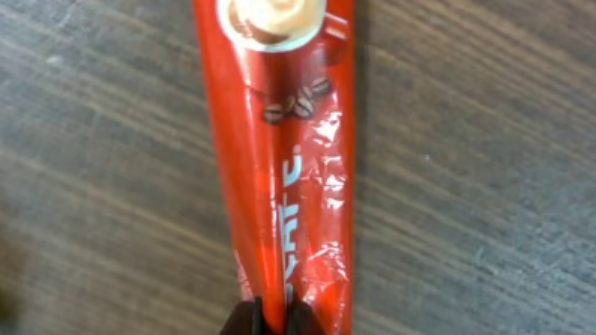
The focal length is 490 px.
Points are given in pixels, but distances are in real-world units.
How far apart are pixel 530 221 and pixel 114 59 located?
91 mm

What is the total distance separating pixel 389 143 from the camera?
99 millimetres

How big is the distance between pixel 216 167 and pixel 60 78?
34mm

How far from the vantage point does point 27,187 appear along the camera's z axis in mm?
94

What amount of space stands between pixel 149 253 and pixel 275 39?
5.0cm

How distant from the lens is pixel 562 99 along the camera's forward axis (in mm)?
100

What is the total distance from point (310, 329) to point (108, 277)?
0.045m

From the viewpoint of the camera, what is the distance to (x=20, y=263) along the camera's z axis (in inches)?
3.82

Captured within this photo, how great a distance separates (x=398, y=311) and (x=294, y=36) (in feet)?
0.204

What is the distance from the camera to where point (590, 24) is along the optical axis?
0.320 feet

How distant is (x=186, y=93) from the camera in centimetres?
9.3

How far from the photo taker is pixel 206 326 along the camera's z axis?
10.3 centimetres

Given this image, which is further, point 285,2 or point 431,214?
point 431,214

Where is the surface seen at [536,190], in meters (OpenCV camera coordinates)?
(0.049, 0.005, 0.103)

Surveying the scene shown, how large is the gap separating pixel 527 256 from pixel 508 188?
0.62 inches

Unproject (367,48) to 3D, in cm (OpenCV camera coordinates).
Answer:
(1.3, -2.3, 9.5)

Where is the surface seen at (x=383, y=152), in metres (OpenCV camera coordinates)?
(0.017, -0.003, 0.099)

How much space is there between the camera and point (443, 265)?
105 mm

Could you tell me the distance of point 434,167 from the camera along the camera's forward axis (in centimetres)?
10.1
